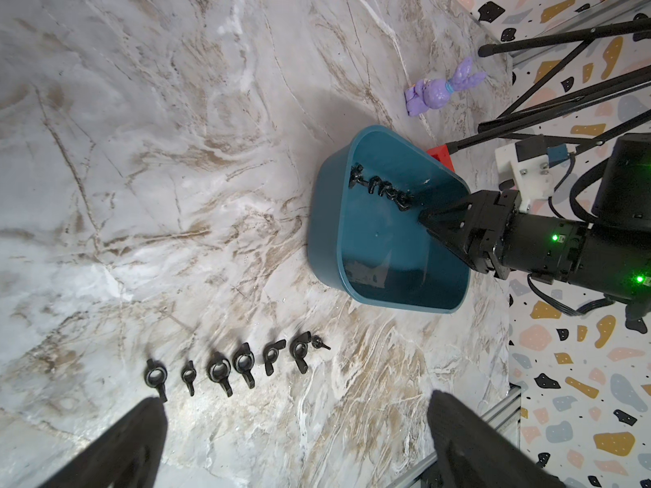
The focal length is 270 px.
**Question:** The purple toy bunny at pixel <435, 90> sideways from the fingers: how far?
1) 7.0 in left 2) 7.0 in right
**Answer:** 2

**Question:** In the wrist camera's image, what's the vertical gap between the purple toy bunny at pixel <435, 90> and the gripper's pointing direction?
1) 4.1 in down 2) 4.1 in up
**Answer:** 2

**Question:** Given the gripper's current pointing direction, how far ahead of the fingertips is the purple toy bunny at pixel <435, 90>?
1) 5.1 in 2) 13.3 in 3) 8.3 in
**Answer:** 2

